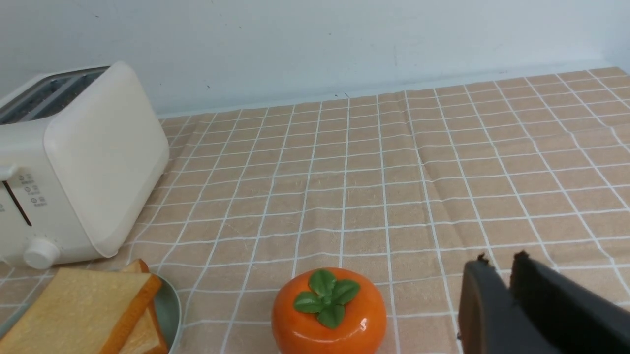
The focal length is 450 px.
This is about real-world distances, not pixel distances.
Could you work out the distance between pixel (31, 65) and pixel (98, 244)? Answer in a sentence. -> It comes to 55.3 centimeters.
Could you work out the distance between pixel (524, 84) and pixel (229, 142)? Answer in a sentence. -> It comes to 48.6 centimeters.
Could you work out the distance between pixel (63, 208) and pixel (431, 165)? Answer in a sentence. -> It comes to 41.5 centimeters.
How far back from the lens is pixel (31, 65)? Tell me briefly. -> 82.9 centimeters or so.
